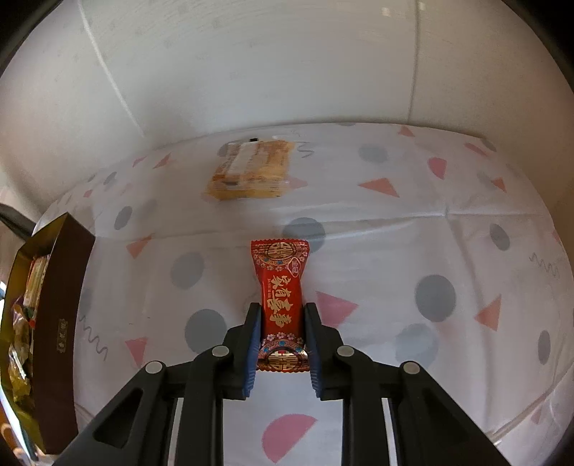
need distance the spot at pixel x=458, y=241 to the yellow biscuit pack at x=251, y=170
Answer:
172 millimetres
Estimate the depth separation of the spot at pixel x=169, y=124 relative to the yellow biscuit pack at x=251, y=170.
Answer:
80 millimetres
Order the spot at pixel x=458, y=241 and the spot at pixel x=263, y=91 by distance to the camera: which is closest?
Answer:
The spot at pixel x=458, y=241
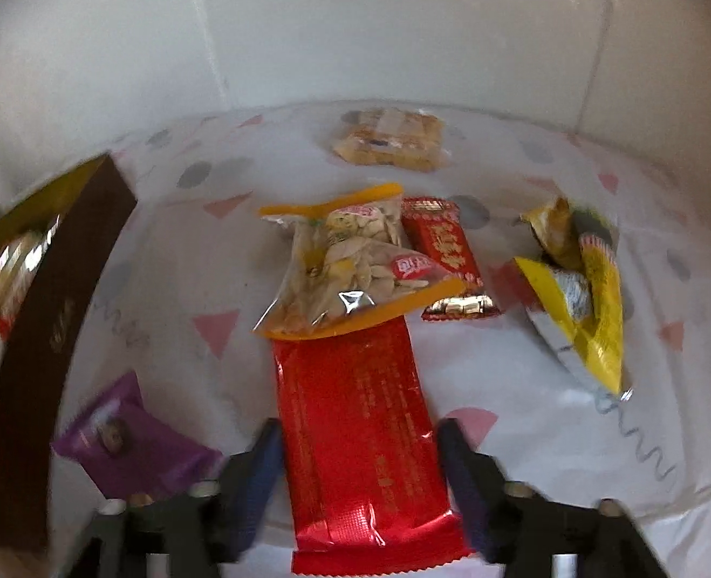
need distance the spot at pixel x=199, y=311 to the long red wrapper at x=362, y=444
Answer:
107 millimetres
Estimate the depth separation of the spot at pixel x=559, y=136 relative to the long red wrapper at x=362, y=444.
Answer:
148 millimetres
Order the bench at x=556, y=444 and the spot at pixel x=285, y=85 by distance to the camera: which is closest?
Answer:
The bench at x=556, y=444
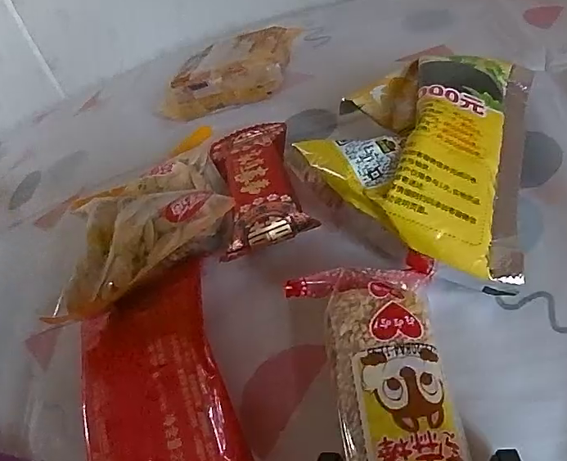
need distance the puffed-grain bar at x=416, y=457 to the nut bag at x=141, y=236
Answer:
123 millimetres
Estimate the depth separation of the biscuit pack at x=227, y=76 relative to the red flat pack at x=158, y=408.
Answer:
120 millimetres
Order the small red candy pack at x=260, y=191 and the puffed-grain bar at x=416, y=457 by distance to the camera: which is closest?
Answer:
The puffed-grain bar
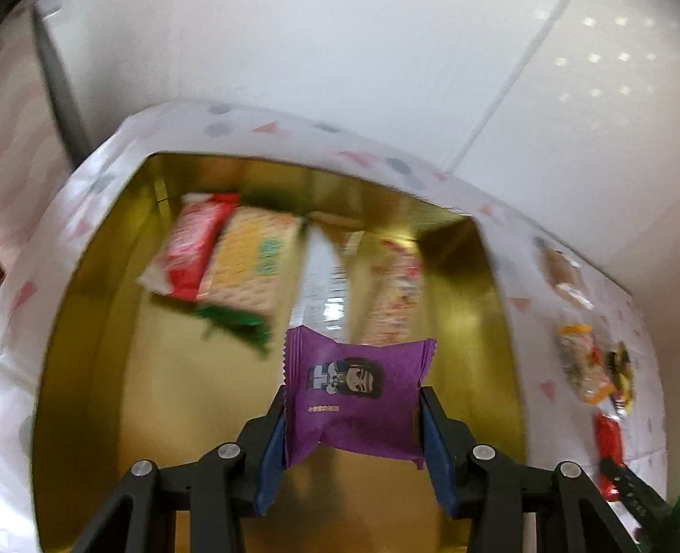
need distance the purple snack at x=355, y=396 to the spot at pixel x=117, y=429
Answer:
152 millimetres
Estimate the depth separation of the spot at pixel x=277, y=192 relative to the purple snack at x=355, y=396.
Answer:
132 millimetres
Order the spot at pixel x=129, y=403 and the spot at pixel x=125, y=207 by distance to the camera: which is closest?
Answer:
The spot at pixel x=129, y=403
